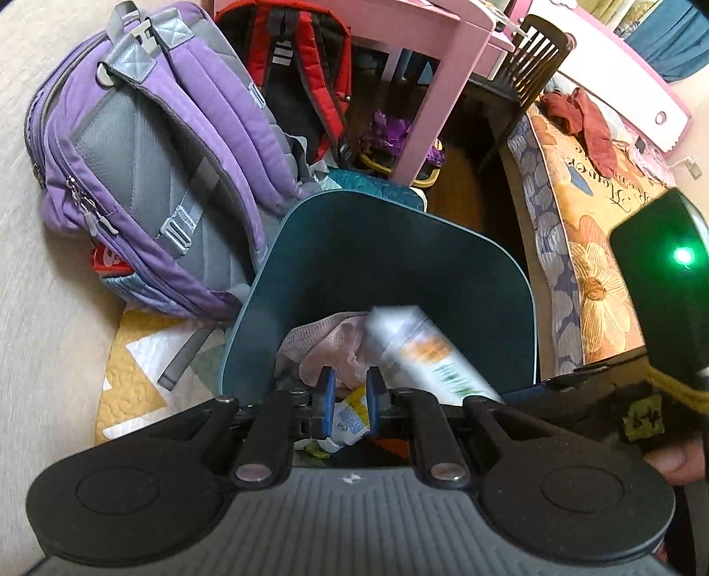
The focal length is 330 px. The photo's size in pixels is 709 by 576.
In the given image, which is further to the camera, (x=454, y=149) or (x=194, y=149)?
(x=454, y=149)

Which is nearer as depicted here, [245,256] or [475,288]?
[475,288]

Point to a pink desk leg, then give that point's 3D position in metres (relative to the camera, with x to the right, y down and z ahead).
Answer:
[426, 107], at (0.152, -0.378, 0.573)

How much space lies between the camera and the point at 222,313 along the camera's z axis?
43.3cm

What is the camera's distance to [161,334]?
1.471 feet

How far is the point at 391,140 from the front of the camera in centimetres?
83.0

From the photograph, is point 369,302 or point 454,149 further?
point 454,149

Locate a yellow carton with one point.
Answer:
[350, 419]

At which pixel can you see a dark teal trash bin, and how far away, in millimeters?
[337, 266], 343 millimeters

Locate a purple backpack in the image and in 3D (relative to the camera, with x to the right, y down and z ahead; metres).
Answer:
(146,155), at (-0.194, -0.134, 0.253)

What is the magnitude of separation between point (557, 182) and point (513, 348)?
87.2 cm

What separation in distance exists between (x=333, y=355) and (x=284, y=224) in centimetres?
19.1

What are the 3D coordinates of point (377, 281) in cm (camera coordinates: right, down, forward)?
(3.0, -1.6, 35.8)

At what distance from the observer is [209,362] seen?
1.488 ft

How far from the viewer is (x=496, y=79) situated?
1.014 meters

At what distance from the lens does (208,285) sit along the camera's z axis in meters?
0.384

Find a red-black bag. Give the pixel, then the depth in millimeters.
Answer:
(301, 58), 452 millimeters

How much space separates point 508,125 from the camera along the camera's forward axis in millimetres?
1083

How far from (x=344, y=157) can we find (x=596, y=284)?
2.290ft

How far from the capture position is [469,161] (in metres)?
1.360

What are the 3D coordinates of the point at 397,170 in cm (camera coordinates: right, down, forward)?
(11.3, -29.6, 74.0)

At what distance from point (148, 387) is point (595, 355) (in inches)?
35.66
